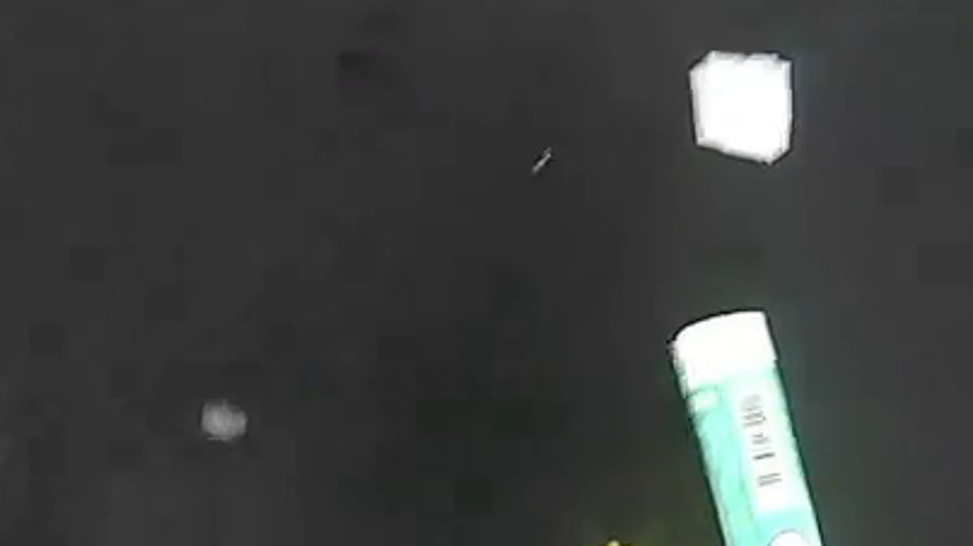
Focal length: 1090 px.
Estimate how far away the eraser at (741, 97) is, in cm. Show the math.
Physical size ≈ 2.8 cm
Edges: (741, 54), (741, 158)
Size in the image = 158 − 54 = 104 px
Depth = focal length × physical size / size in the image = 1090 × 2.8 / 104 = 29.3 cm
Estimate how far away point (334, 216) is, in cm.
24.6
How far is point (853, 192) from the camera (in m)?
0.284
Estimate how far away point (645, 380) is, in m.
0.259
